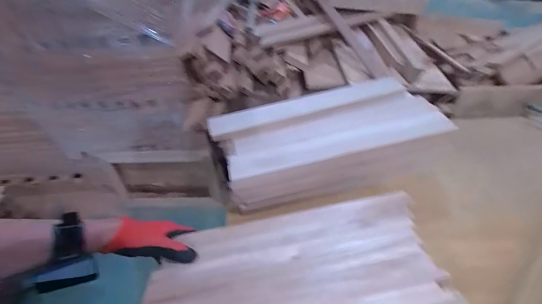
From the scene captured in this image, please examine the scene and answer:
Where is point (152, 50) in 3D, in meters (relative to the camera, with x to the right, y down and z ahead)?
(-0.432, -0.371, 0.993)

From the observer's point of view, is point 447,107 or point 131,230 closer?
point 131,230

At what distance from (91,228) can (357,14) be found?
138.2cm

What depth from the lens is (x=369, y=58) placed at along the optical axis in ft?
3.76

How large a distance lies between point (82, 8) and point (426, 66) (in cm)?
135.3

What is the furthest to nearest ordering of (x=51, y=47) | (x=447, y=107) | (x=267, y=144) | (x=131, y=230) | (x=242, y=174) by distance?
1. (x=447, y=107)
2. (x=51, y=47)
3. (x=267, y=144)
4. (x=242, y=174)
5. (x=131, y=230)

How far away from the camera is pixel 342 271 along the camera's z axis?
42.4 centimetres

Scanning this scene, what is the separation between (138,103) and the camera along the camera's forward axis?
1157 millimetres

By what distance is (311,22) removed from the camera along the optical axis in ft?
3.84

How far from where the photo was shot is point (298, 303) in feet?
1.29

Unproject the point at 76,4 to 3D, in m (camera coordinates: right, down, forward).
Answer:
(-0.624, -0.474, 0.874)

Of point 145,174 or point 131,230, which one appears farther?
point 145,174

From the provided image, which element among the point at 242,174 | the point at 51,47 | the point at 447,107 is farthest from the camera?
the point at 447,107

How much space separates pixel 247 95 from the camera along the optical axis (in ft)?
3.60

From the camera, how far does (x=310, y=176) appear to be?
1.754 feet

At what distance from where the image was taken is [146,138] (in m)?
1.32

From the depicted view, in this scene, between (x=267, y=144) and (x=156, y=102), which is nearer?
(x=267, y=144)

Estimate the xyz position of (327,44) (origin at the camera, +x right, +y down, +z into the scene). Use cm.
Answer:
(24.5, -46.3, 117.4)

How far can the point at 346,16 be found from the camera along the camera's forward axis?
1318mm

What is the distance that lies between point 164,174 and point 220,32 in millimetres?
895

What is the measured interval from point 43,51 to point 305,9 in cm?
108.6

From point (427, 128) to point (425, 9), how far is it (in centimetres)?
127.0

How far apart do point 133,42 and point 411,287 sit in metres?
1.07
